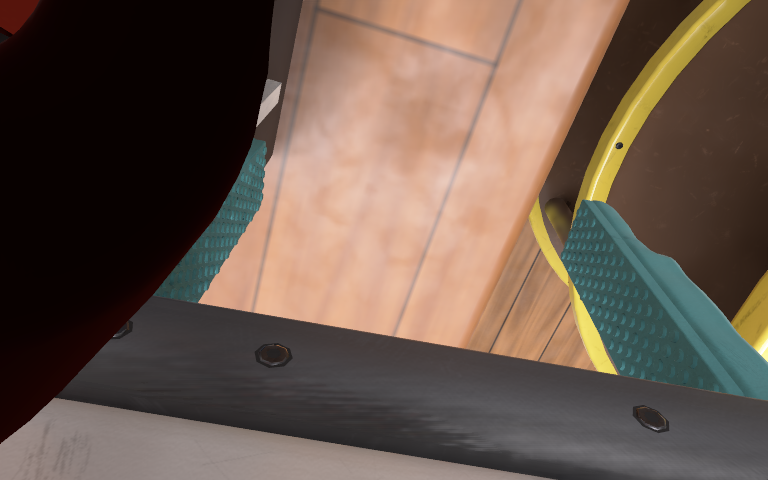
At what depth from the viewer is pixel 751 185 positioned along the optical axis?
1.424 feet

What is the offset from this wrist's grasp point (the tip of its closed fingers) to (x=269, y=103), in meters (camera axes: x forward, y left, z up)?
(0.010, 0.054, 0.037)

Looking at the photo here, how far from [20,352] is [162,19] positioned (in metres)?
0.01

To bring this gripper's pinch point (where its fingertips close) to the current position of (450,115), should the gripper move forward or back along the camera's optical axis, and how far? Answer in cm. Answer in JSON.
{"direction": "forward", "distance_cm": 8.3}

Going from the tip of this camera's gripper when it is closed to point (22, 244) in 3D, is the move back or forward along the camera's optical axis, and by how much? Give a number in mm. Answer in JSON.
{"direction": "back", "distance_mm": 161}

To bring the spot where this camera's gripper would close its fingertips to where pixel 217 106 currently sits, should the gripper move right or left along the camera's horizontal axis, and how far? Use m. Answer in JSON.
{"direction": "left", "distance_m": 0.018}

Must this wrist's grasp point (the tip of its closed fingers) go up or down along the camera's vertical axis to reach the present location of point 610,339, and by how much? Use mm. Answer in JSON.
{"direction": "down", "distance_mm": 40}

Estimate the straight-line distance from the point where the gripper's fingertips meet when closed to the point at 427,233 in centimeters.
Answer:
11.7

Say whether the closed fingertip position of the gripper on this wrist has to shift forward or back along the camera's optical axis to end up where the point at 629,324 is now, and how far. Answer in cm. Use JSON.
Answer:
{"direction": "back", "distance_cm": 5.0}

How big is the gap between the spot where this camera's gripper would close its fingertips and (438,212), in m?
0.11

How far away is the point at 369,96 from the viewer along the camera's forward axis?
0.870ft

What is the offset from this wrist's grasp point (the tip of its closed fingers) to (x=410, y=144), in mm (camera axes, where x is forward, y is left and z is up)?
(91, -2, 36)

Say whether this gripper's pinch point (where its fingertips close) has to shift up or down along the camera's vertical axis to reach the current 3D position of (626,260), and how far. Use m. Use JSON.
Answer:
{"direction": "down", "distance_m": 0.019}

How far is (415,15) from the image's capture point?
247 millimetres

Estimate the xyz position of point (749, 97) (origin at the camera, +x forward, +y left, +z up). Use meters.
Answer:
(0.401, -0.276, 0.107)

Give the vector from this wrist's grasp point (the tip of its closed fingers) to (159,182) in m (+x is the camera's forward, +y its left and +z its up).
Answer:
(-0.163, 0.021, -0.011)

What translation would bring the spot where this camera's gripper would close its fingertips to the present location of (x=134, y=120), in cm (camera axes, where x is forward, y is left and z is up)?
(-16.3, 2.2, -0.8)

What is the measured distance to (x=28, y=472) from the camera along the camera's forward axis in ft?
0.16
